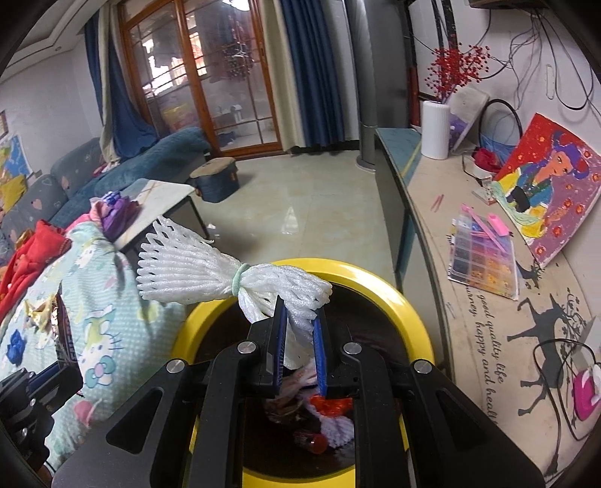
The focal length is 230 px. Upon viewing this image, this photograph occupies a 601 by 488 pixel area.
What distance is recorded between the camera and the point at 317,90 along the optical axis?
1411 mm

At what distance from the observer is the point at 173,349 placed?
0.210 m

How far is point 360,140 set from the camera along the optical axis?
1.494 meters

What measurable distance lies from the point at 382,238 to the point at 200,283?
3.244ft

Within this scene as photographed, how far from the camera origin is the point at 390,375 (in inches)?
2.66

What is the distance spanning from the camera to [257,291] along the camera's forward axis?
132 millimetres

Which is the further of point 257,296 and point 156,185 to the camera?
point 156,185

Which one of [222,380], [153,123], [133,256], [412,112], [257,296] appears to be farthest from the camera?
[153,123]

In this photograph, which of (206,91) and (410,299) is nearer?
(410,299)

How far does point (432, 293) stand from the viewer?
34.1 cm

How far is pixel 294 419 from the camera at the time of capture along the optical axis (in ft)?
1.017

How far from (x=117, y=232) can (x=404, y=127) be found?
172.5cm

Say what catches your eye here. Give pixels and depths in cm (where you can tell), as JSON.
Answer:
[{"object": "white foam fruit net", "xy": [210, 268]}, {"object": "bin", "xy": [375, 279], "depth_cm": 24.2}]

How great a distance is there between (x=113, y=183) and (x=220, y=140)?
123.9cm

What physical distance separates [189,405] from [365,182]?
151.3cm

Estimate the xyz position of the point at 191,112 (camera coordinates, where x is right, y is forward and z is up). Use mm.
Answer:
(-1136, 1952, 1425)

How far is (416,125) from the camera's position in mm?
1285

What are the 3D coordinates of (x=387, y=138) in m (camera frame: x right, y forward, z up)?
(0.361, 0.818, 0.442)
